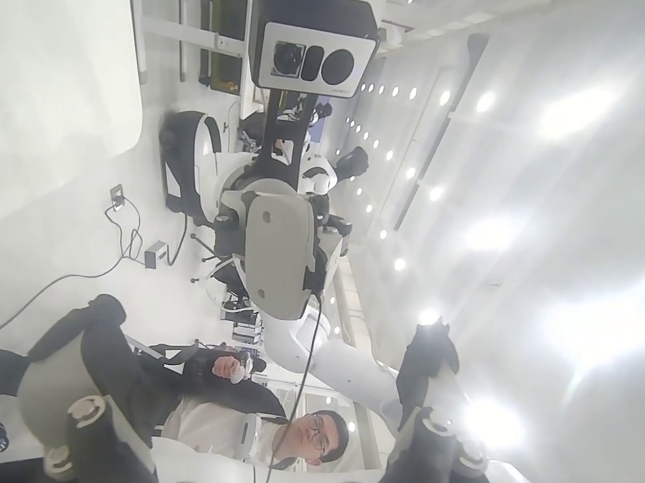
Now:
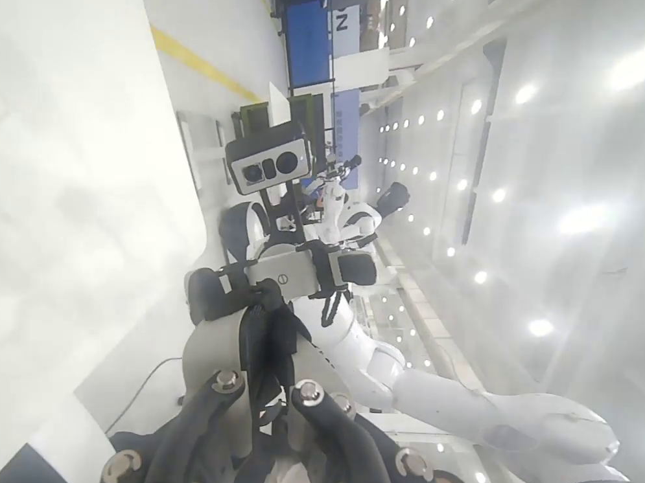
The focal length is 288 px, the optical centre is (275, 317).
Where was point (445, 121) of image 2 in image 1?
[415, 102]
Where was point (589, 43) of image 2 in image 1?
[546, 74]
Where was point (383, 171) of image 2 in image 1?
[347, 133]
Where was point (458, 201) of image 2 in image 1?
[403, 187]
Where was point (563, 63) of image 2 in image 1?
[522, 84]
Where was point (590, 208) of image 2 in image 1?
[495, 227]
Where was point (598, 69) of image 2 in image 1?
[543, 102]
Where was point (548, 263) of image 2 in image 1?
[451, 265]
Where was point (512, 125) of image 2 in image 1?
[466, 129]
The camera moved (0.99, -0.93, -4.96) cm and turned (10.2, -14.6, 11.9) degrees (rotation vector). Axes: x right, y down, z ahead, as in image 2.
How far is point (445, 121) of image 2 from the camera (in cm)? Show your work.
Same point in image 1: (415, 102)
Lens distortion: small
Without the rotation = (415, 102) rotated by (-10.2, 14.6, -11.9) degrees = (447, 119)
Parallax in x = 447 − 445 = 2 px, too small to triangulate
Estimated depth ≈ 526.3 cm
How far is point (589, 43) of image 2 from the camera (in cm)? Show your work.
Same point in image 1: (546, 74)
Lens distortion: small
Without the rotation = (546, 74) rotated by (-10.2, 14.6, -11.9) degrees = (595, 38)
Parallax in x = 595 − 589 = 6 px, too small to triangulate
Estimated depth ≈ 329.3 cm
